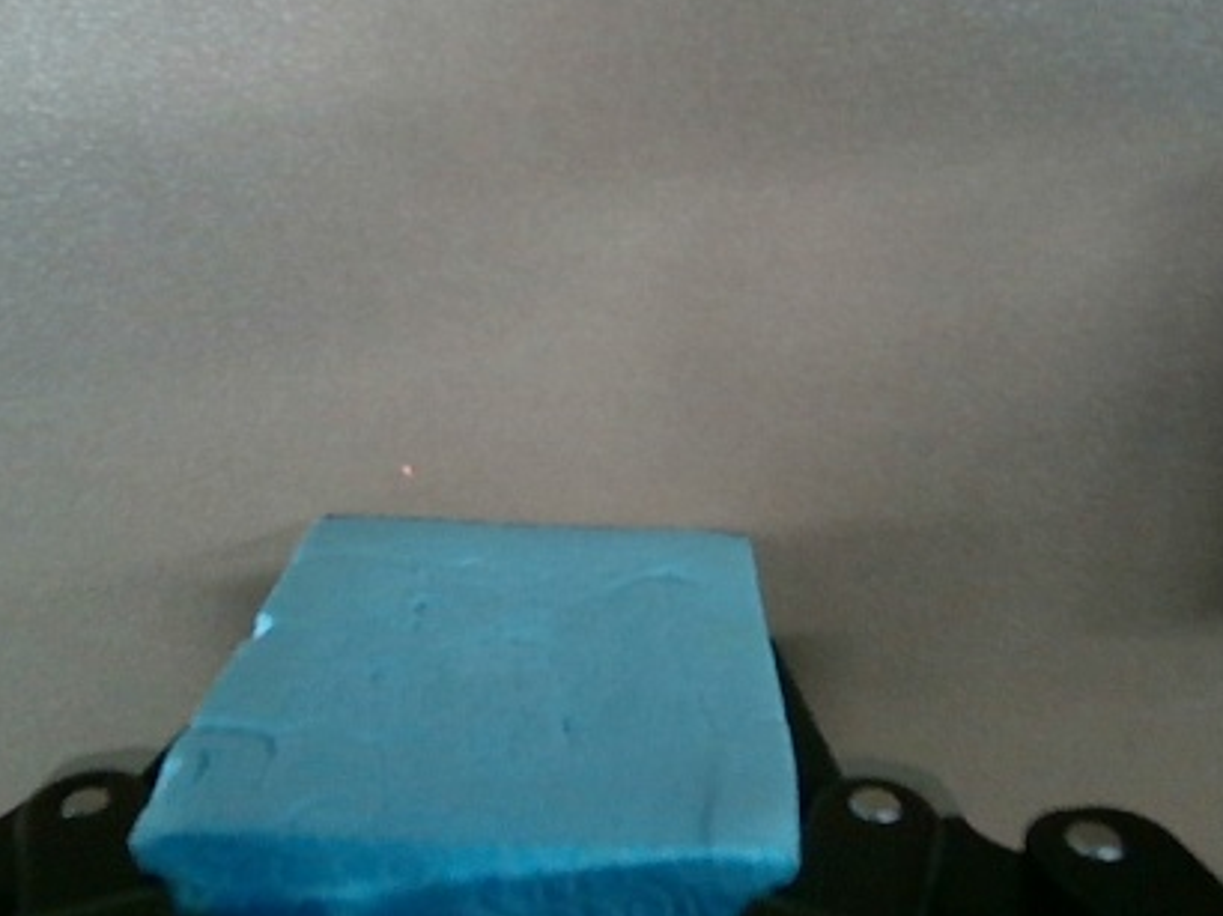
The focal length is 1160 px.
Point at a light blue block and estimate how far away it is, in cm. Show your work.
Pixel: (487, 753)
Opposite edges: (171, 753), (791, 753)
Apparent size = 791 − 171 = 620 px
Physical size ≈ 5.8 cm
Distance from the camera = focal length × physical size / apparent size = 1160 × 5.8 / 620 = 10.9 cm
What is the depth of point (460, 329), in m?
0.149
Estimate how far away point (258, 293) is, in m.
0.149
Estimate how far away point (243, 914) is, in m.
0.095
